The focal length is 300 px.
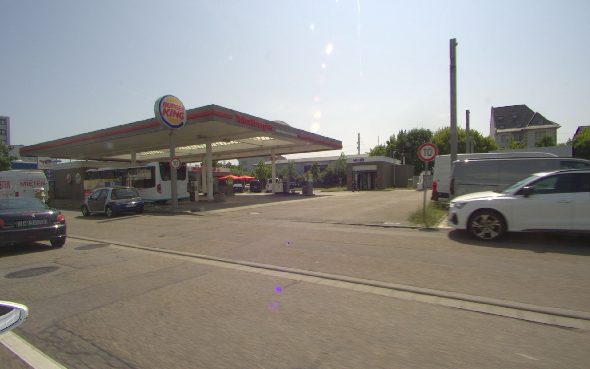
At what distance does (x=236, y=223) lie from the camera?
37.2 ft

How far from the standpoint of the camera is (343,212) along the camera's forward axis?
46.0 feet

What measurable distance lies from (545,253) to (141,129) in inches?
891

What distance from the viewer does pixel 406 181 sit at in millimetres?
44309

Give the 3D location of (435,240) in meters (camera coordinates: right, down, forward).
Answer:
(3.44, 1.20, 7.40)

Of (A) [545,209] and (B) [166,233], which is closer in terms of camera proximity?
(A) [545,209]

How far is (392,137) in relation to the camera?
65876mm

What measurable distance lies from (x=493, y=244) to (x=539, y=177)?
1839 millimetres

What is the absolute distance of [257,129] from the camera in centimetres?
2085

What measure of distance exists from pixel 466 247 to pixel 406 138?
6099 centimetres

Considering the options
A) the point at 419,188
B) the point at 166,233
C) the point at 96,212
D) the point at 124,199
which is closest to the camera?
the point at 166,233

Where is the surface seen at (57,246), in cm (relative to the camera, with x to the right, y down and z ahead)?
(-643, 147, 816)

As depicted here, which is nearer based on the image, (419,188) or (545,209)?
(545,209)

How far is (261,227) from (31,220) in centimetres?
592

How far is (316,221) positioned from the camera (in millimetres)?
11084

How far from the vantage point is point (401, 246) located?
7.06m

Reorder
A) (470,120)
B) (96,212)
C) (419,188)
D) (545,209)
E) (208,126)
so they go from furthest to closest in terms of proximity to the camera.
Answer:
(419,188)
(470,120)
(208,126)
(96,212)
(545,209)

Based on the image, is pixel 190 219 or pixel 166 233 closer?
pixel 166 233

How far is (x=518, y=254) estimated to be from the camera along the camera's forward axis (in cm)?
599

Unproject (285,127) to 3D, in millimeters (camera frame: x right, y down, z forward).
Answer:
(-804, -4727, 23828)

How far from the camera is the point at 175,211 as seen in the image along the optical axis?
1525 centimetres

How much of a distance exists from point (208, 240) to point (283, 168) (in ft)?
229

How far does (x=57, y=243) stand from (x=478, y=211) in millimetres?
11477
